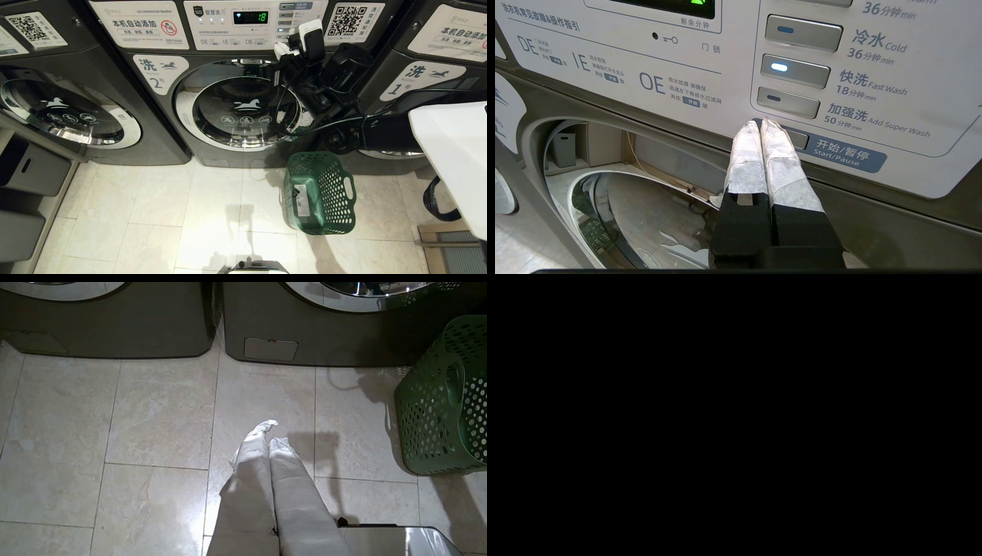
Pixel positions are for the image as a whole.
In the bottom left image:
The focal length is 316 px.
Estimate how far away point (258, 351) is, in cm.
102.6
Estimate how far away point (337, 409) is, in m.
1.076
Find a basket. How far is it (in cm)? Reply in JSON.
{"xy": [475, 393], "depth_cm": 100.2}
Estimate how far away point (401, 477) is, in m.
1.023
